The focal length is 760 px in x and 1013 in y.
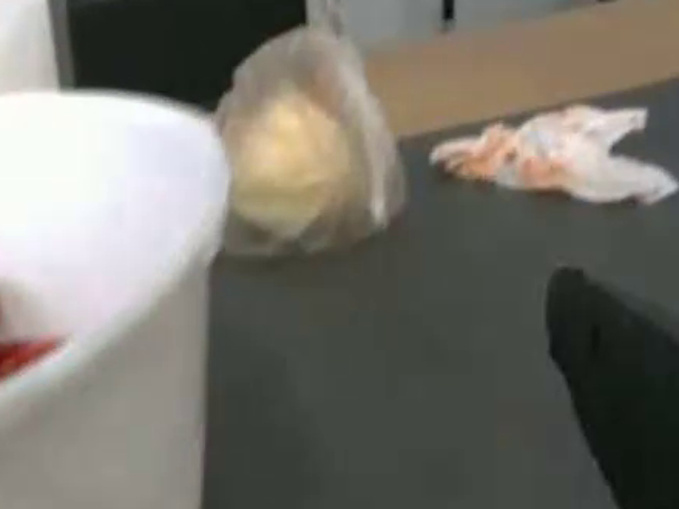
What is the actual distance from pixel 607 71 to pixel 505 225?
282 mm

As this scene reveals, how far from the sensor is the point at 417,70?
686 millimetres

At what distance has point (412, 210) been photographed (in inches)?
16.98

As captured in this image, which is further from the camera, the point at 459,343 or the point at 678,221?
the point at 678,221

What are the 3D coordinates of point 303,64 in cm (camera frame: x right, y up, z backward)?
(-2.0, 7.6, -40.3)

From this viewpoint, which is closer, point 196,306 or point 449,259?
point 196,306

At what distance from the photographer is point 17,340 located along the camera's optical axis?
0.28 metres

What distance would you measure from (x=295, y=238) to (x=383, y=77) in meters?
0.33

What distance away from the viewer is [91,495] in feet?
0.49

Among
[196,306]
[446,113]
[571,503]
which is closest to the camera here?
[196,306]

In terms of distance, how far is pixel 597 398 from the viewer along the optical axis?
115mm

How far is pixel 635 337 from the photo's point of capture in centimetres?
10.6

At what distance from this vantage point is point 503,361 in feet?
1.01

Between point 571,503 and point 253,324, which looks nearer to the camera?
point 571,503

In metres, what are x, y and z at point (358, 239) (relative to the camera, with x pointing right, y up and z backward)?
(0.008, 0.005, -0.391)

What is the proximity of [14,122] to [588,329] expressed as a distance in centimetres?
23.6

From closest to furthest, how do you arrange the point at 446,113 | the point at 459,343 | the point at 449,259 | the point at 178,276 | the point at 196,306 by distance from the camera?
the point at 178,276
the point at 196,306
the point at 459,343
the point at 449,259
the point at 446,113

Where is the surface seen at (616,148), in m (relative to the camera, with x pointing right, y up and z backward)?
(0.161, 0.047, -0.484)

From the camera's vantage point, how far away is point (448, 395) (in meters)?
0.29

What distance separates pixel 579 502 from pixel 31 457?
0.17 m

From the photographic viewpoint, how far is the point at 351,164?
1.265 ft

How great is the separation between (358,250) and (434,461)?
0.14 m

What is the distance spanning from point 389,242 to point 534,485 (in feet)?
0.54
